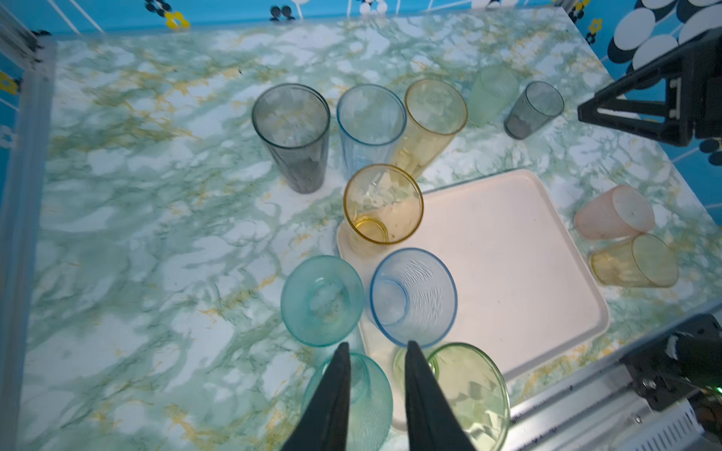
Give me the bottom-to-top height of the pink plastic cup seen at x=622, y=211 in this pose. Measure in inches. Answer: roughly 3.3 in
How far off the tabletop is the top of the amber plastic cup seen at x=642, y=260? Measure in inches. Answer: roughly 3.2 in
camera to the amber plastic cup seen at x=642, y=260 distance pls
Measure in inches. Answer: roughly 14.2 in
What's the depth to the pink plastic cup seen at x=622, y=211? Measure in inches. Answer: roughly 15.0 in
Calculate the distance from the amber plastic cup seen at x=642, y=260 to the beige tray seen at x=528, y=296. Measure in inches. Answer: roughly 6.2 in
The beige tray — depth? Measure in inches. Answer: roughly 15.8 in
